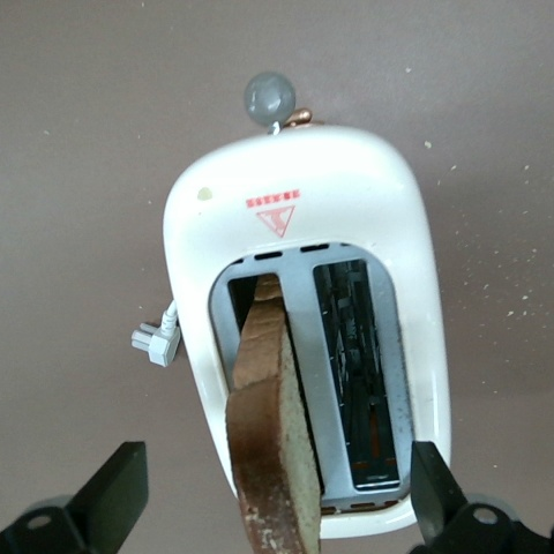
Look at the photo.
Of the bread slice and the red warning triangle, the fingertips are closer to the bread slice.
